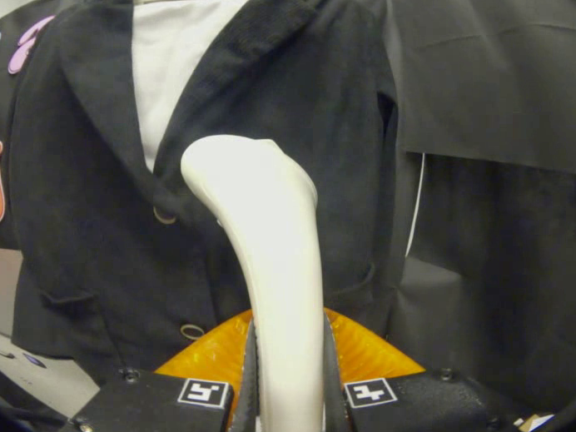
Distance, the white shirt at pixel (169, 69) to the spot at pixel (111, 207)? 13.1 centimetres.
What's the z-distance of the dark jacket at pixel (104, 176) from the camera? 16.3 centimetres.
Next: depth of the spot at pixel (158, 161) minus depth of the garment steamer at pixel (273, 268). 5.1 centimetres.
I'd like the distance from the camera to the white shirt at pixel (169, 69). 16.5 centimetres.
Where along the depth axis is the spot at pixel (428, 191), counting from the camera? 71.5 centimetres.
Please tell me the depth of the spot at pixel (166, 101) as seen from the camera. 16.9 centimetres.
